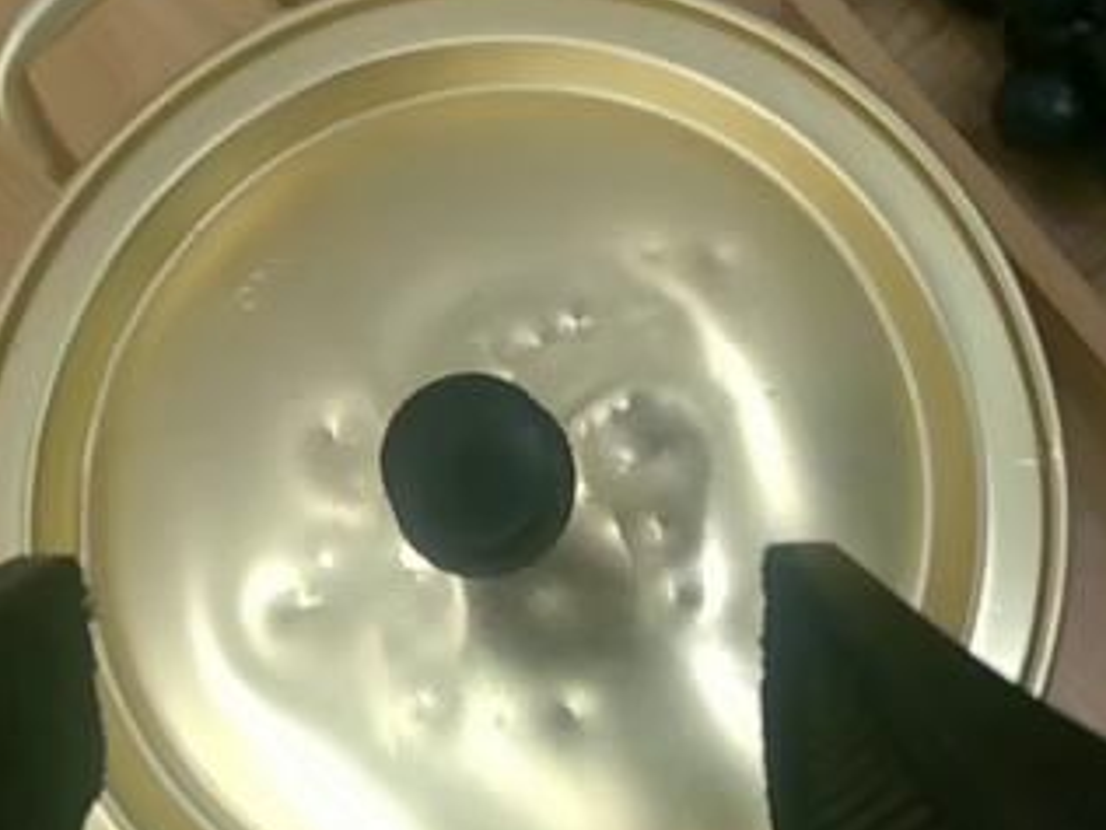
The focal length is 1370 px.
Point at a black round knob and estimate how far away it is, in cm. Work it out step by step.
Position in the image: (474, 460)
Opposite edges: (408, 405), (547, 543)
Size in the image = √((547 - 408)² + (543 - 405)²) = 196 px
True size ≈ 2.7 cm
Depth = focal length × true size / size in the image = 1370 × 2.7 / 196 = 18.9 cm
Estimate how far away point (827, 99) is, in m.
0.224
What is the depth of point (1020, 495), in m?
0.205
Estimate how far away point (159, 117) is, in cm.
22.8
